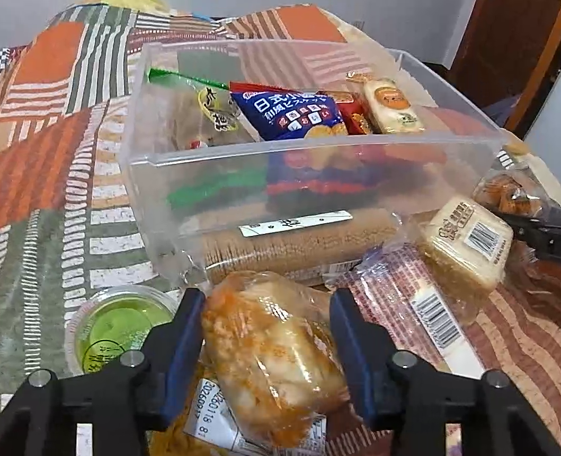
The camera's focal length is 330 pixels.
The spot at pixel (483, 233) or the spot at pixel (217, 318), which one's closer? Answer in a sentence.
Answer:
Looking at the spot at pixel (217, 318) and the spot at pixel (483, 233), what sits nearer the lens is the spot at pixel (217, 318).
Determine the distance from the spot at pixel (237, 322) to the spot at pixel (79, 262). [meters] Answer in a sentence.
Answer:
The 3D distance between the spot at pixel (237, 322) and the spot at pixel (79, 262) comes to 0.131 m.
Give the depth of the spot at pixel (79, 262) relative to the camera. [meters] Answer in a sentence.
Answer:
The camera sees the spot at pixel (79, 262) at a depth of 0.176 m.
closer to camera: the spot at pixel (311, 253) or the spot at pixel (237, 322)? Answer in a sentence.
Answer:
Of the spot at pixel (311, 253) and the spot at pixel (237, 322), nearest the camera position is the spot at pixel (237, 322).
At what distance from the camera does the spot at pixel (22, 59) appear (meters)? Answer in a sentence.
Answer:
The spot at pixel (22, 59) has a depth from the camera of 0.400 m.
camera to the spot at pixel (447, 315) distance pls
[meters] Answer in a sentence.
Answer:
From the lens, the spot at pixel (447, 315) is about 0.134 m away.
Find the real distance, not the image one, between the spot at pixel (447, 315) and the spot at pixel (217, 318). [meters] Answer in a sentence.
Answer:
The straight-line distance between the spot at pixel (447, 315) and the spot at pixel (217, 318) is 0.104 m.
